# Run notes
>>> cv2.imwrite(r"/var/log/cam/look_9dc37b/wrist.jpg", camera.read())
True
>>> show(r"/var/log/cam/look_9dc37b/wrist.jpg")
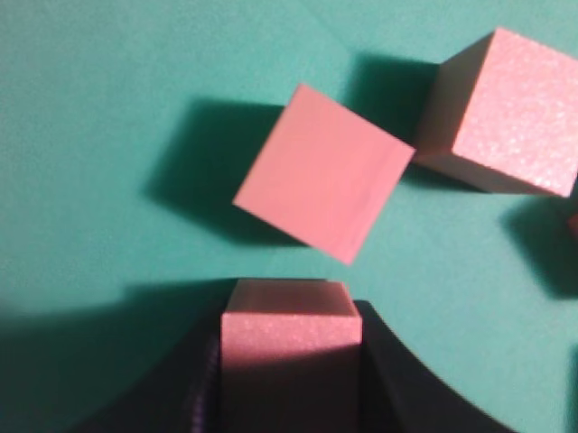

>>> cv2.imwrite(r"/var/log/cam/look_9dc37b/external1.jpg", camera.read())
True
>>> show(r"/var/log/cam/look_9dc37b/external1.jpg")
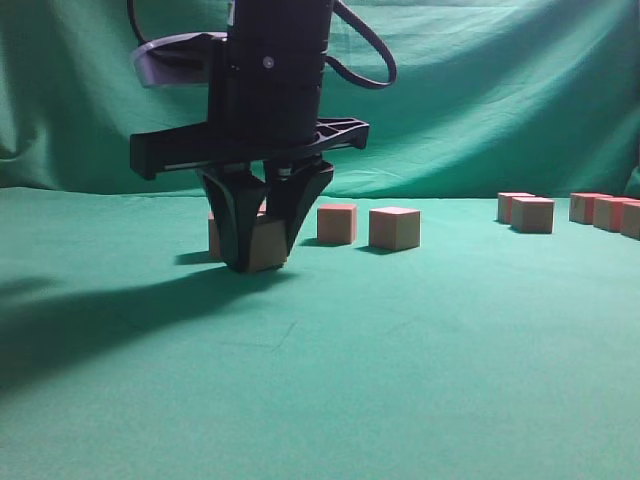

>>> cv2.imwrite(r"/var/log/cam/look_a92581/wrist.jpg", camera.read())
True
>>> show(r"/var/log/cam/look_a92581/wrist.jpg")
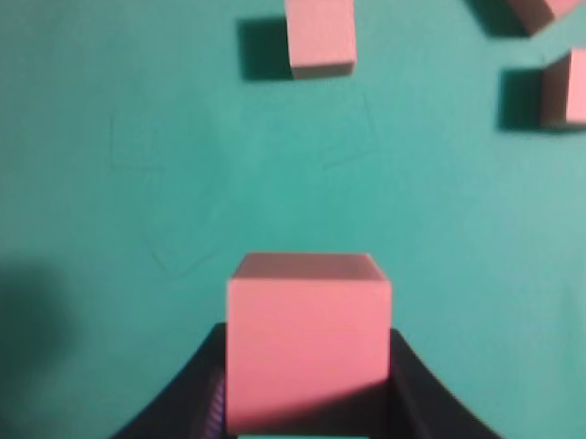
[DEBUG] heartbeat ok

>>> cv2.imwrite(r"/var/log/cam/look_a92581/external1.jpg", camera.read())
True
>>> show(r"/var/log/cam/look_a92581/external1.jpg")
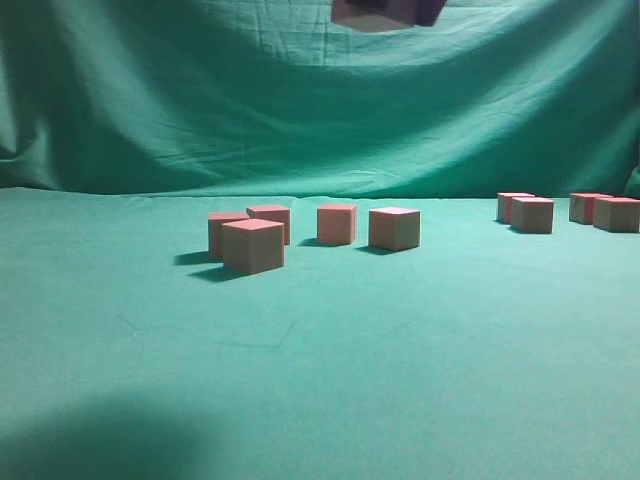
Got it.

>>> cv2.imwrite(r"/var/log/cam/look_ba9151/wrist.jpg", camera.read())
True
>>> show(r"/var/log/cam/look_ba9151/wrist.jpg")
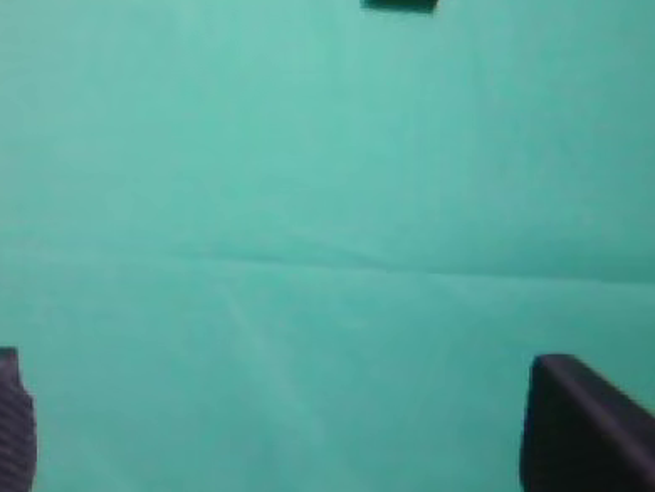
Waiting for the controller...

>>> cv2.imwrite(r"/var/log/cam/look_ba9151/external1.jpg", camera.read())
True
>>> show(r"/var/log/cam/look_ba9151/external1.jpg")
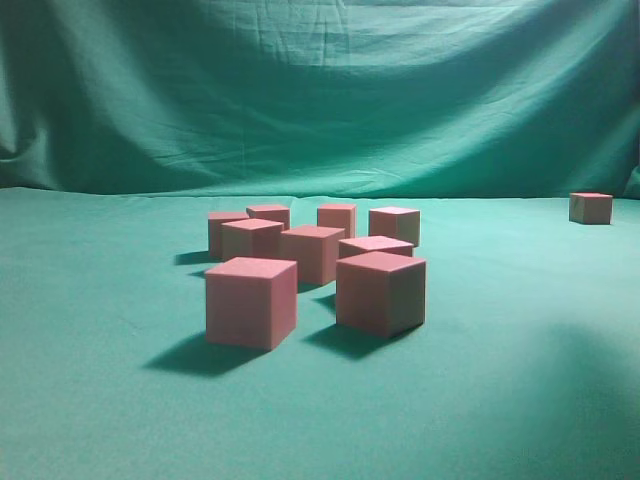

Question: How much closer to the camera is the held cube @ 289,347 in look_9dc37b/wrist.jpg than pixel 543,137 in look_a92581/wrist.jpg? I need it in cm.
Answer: 15.9 cm

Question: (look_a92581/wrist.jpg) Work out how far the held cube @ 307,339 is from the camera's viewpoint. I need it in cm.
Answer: 9.5 cm

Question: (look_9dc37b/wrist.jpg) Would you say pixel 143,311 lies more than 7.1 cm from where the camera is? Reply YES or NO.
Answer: YES

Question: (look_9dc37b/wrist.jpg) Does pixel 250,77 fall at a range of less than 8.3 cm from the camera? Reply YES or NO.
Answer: NO

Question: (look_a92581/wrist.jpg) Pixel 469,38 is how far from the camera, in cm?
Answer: 25.6 cm

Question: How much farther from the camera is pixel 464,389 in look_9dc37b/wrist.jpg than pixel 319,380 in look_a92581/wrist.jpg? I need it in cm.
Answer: 3.9 cm

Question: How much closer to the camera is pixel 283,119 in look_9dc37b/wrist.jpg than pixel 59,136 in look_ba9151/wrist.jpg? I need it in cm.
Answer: 22.5 cm

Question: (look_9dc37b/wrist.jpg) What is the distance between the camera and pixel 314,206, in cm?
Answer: 9.9 cm

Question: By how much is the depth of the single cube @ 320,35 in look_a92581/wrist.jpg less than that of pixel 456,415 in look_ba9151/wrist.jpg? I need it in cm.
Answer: 11.2 cm

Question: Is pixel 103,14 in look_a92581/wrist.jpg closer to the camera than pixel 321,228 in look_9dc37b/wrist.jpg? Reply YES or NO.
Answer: NO

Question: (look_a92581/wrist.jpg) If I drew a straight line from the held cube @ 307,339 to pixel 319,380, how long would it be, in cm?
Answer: 0.8 cm

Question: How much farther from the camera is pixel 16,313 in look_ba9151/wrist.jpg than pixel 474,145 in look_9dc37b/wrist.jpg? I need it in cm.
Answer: 21.5 cm

